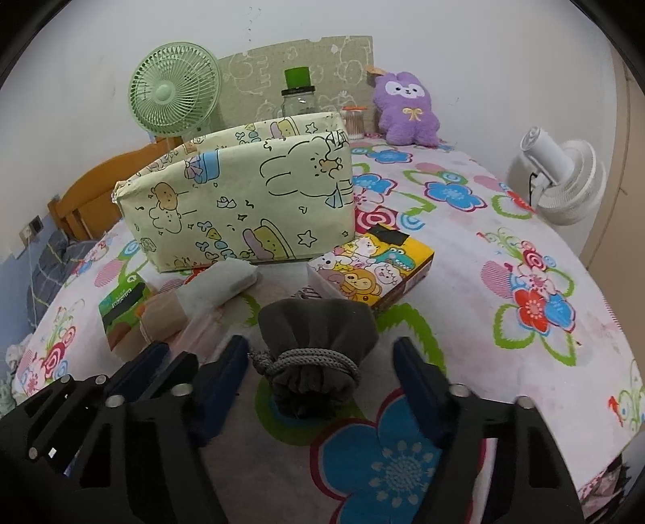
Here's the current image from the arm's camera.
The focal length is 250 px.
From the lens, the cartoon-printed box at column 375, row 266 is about 0.147 m away.
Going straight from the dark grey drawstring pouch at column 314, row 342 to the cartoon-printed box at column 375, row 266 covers 0.067 m.
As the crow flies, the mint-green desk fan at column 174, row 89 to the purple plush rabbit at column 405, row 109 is 0.462 m.
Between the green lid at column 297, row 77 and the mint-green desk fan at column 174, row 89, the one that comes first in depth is the mint-green desk fan.
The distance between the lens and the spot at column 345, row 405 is 0.112 m.
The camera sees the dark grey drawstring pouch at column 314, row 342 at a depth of 0.103 m.
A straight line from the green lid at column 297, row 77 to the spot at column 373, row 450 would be 0.564 m long.
